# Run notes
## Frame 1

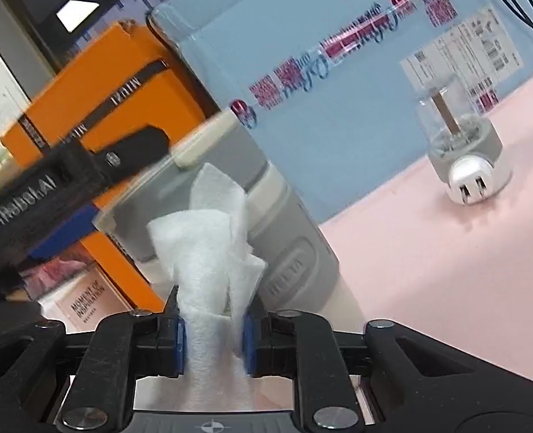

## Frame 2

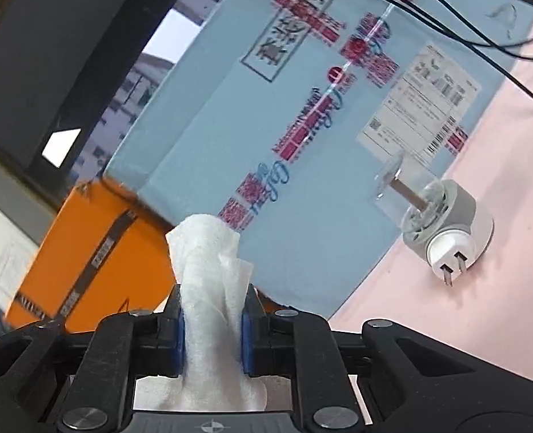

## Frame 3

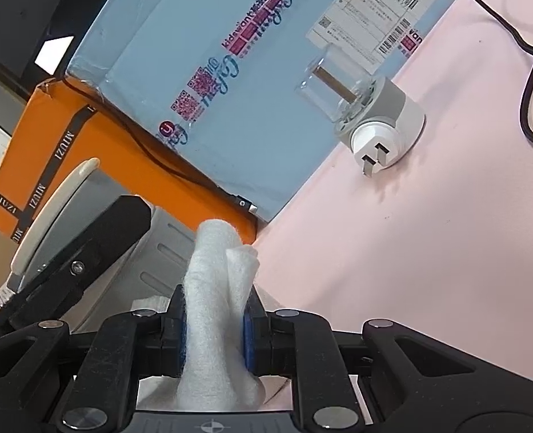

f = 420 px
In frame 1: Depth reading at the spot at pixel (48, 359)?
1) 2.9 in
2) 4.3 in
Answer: 1) 2.9 in
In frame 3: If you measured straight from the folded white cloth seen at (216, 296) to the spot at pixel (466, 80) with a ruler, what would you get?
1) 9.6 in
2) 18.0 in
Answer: 1) 9.6 in
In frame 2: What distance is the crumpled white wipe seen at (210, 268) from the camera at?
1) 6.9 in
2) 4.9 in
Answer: 2) 4.9 in
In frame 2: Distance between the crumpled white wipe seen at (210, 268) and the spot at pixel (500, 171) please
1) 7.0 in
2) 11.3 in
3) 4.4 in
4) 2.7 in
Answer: 2) 11.3 in
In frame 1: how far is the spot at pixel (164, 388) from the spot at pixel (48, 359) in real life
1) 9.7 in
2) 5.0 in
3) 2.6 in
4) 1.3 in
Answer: 4) 1.3 in
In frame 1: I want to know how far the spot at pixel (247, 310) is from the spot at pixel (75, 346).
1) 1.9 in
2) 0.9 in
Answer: 1) 1.9 in
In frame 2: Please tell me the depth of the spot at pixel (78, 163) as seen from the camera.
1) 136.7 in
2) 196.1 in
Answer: 1) 136.7 in
